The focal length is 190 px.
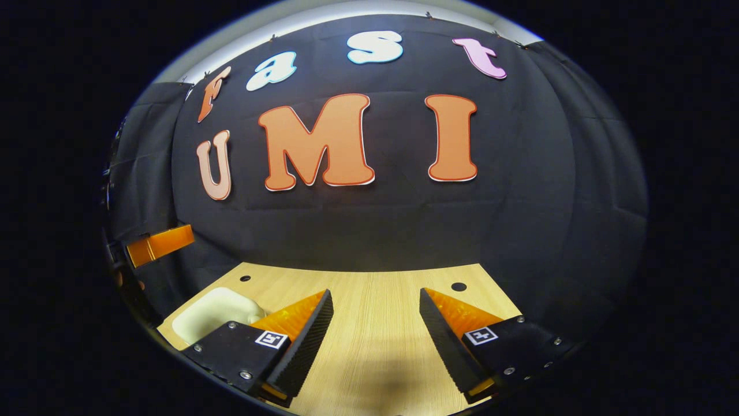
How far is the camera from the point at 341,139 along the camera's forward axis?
0.476m

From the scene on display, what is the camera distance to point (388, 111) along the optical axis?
0.441m

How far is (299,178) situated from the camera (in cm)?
52.8

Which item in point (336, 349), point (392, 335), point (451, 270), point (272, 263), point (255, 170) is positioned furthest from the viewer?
point (272, 263)

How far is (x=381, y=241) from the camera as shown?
1.930 feet

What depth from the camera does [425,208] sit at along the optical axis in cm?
53.4

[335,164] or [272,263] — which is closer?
[335,164]

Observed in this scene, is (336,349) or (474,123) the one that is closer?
(336,349)

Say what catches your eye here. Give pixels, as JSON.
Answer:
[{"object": "suitcase", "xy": [213, 309]}]

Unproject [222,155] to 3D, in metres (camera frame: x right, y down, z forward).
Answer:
(-0.562, -0.249, 0.504)

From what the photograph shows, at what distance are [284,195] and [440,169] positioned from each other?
1.597ft

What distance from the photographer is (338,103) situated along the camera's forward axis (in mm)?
438

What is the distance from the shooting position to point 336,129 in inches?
18.33

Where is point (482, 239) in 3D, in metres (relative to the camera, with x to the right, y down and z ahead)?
(0.390, 0.103, 0.553)

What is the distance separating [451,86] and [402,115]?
0.206 m

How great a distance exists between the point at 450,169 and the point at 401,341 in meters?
0.530

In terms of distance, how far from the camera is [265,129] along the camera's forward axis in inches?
18.68

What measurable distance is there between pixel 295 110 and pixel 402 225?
1.740ft
